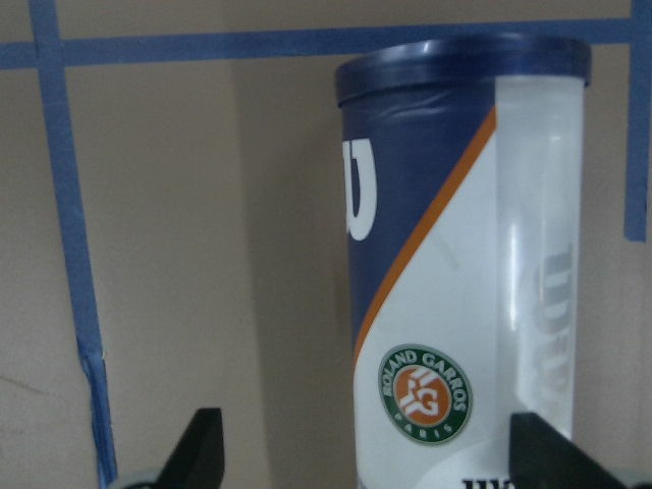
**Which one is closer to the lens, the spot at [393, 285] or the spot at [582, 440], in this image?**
spot at [393, 285]

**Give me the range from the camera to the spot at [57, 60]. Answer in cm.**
18.1

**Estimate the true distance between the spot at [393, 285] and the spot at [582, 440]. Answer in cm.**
14.8

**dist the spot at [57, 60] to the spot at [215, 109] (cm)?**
6.2

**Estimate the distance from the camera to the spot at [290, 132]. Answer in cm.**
18.9

